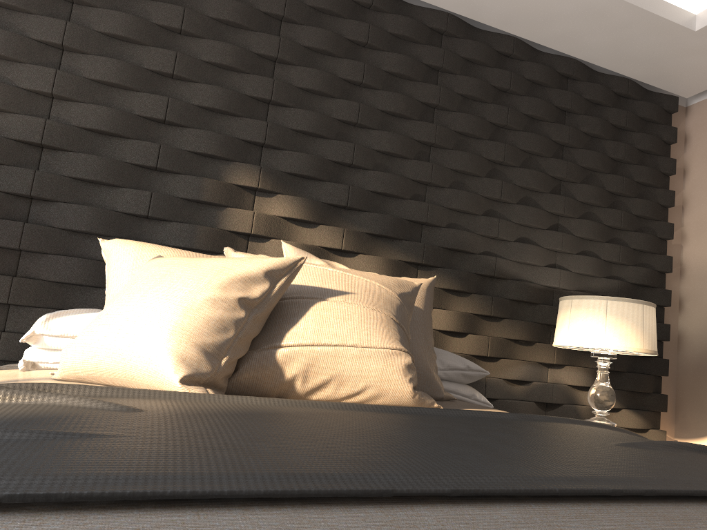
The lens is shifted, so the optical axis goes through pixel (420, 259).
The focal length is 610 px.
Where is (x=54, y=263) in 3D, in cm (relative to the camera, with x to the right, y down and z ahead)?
(-135, 2, 225)

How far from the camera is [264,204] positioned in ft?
8.60

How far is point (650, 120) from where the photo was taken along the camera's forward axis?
3629 mm

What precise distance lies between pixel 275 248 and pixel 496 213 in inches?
45.5

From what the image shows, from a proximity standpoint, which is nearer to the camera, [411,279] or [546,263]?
[411,279]

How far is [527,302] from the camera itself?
314 cm

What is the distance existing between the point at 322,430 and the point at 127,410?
0.30 metres

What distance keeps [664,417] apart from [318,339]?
2678 millimetres

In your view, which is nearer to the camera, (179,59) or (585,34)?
(179,59)

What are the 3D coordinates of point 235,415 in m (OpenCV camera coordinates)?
(-0.31, 0.26, 1.02)

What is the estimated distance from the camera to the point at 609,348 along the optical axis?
258 cm

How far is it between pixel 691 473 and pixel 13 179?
2370 millimetres

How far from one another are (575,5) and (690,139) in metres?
1.37

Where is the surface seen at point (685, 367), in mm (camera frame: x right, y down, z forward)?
(1549, 635, 3553)

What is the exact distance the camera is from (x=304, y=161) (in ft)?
8.77

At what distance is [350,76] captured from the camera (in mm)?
2821

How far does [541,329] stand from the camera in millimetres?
3151

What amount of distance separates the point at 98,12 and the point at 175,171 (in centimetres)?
69

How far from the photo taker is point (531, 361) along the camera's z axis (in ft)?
10.1

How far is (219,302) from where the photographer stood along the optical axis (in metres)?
1.44

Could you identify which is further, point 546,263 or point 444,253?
point 546,263

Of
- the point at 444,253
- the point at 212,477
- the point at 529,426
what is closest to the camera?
the point at 212,477

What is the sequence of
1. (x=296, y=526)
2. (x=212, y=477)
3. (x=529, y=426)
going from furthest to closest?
1. (x=529, y=426)
2. (x=212, y=477)
3. (x=296, y=526)
